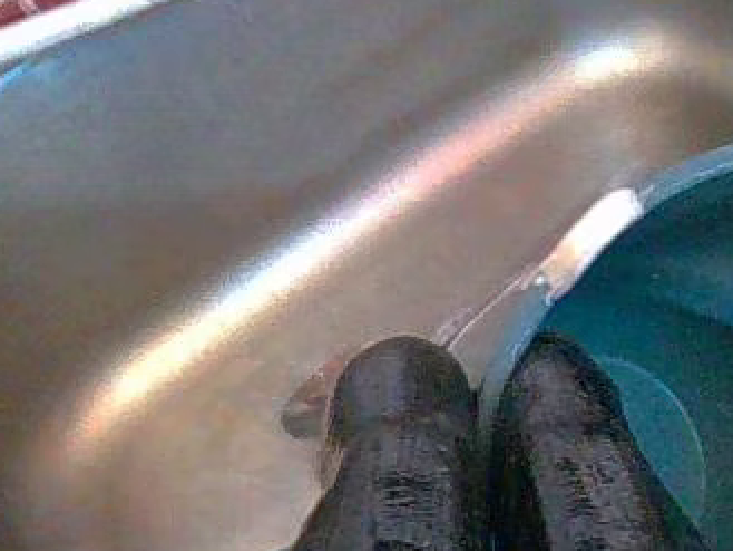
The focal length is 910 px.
Query: What's the straight distance from the surface at [549, 373] over to the surface at [560, 431]? (Unit: centimetres)
Result: 0.9 centimeters.
Query: How far is the surface at [522, 246] located from the surface at [391, 139]? (Unit: centimetres)
Result: 7.2 centimeters.
Query: Tell me if the surface at [609, 469] is beyond 11 centimeters from the camera.
Result: No.
Query: What's the z-distance of the surface at [391, 139] from the camera? (Unit: centimetres)
Result: 38.4 centimeters.
